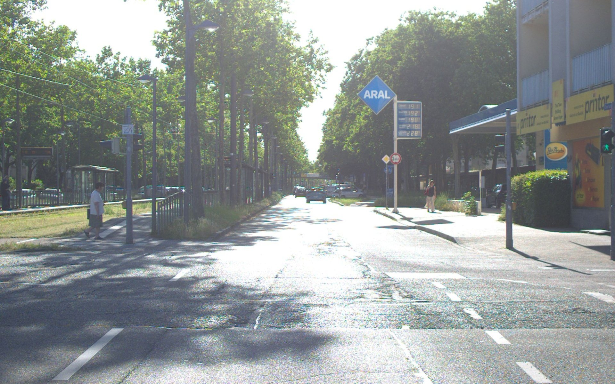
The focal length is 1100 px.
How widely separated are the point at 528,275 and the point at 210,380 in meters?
11.4

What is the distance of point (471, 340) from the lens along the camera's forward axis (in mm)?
10451

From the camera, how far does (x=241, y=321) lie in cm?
1176

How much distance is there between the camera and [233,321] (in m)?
11.8

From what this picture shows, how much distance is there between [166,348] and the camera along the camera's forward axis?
981 cm

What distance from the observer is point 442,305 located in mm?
13368

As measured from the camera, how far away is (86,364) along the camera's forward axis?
894cm

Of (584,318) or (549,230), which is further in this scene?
(549,230)

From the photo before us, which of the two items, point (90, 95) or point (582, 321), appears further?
point (90, 95)

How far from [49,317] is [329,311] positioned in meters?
3.14

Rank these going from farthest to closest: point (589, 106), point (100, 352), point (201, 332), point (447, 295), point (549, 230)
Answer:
1. point (549, 230)
2. point (589, 106)
3. point (447, 295)
4. point (201, 332)
5. point (100, 352)

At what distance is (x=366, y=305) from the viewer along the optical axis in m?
13.3

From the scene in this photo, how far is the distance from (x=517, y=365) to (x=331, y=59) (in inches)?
2510

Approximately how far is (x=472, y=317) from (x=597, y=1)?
803 inches

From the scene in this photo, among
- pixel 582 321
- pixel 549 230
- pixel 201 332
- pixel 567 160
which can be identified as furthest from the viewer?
pixel 567 160

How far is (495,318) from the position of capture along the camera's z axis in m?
12.2

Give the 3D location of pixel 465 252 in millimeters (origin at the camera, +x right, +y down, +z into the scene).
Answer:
(3661, 1468, 25111)

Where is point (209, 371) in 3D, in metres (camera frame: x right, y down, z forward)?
(-0.75, 1.43, 8.62)

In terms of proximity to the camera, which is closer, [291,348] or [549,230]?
[291,348]

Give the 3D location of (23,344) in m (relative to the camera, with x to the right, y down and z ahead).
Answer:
(-2.52, 1.40, 9.84)

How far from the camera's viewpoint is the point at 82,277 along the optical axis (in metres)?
17.0

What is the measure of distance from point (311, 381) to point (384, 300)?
5646 millimetres

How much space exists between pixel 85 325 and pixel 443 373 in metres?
4.26
